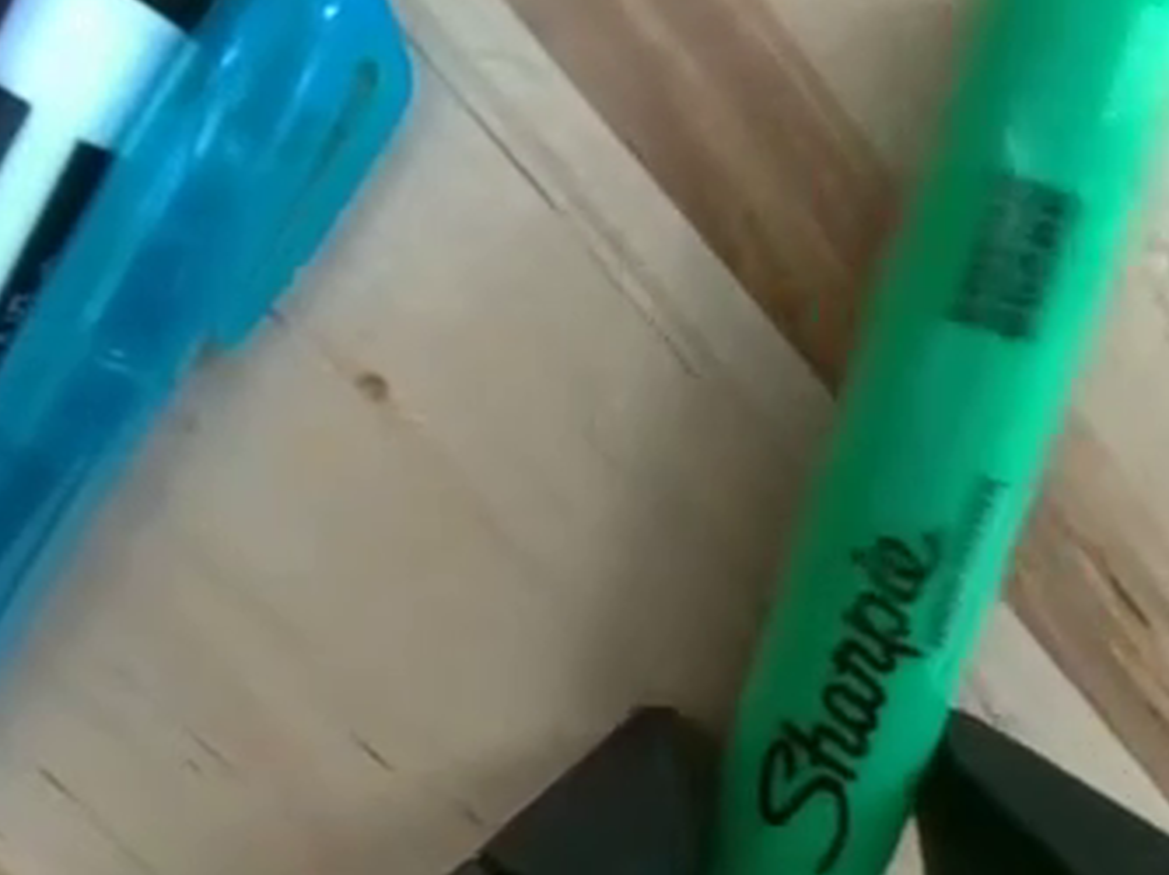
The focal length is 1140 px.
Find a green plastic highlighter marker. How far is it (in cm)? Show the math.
Pixel: (908, 596)
Edges: (803, 513), (999, 588)
Size in pixels = √((999 − 803)² + (588 − 513)²) = 210 px
True size ≈ 1.6 cm
Distance from the camera = focal length × true size / size in pixels = 1140 × 1.6 / 210 = 8.7 cm
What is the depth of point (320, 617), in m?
0.096
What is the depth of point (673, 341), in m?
0.094
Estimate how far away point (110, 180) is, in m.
0.079
